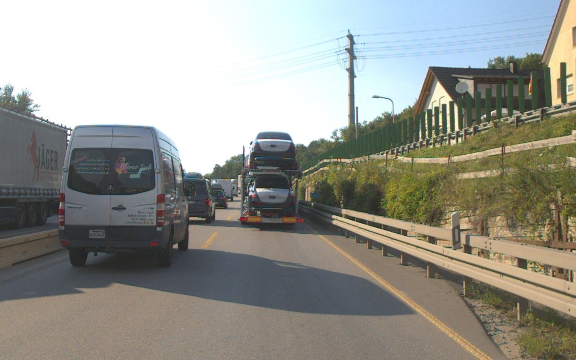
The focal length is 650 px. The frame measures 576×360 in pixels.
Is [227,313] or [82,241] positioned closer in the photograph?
[227,313]

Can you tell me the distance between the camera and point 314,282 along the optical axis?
11.1 meters

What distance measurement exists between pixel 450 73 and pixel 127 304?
54.0 m

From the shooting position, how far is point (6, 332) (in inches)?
268

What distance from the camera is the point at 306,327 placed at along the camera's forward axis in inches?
286

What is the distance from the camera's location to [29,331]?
6.99 metres

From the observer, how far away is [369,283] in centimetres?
1110

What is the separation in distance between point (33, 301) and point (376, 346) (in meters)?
4.98

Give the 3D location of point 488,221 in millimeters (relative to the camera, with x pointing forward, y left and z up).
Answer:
(13752, -4236, -846)

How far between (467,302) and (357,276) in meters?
2.92

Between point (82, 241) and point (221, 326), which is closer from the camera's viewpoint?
point (221, 326)

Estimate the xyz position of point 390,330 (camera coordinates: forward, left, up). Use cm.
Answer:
(739, -116, -163)

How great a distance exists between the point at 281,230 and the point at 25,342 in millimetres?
19039

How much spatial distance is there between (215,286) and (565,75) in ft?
122

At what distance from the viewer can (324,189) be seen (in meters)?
37.0

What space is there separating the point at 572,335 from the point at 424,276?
560cm

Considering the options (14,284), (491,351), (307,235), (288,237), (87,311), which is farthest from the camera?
(307,235)

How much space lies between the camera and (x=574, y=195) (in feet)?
33.9

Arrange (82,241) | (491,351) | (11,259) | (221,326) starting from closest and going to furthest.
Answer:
(491,351) < (221,326) < (82,241) < (11,259)

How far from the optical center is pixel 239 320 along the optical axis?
7.69 meters

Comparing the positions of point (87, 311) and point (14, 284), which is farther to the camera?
point (14, 284)

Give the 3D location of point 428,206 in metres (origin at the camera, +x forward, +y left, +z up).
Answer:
(17.62, -3.80, -0.69)

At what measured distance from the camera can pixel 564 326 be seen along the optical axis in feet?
24.7
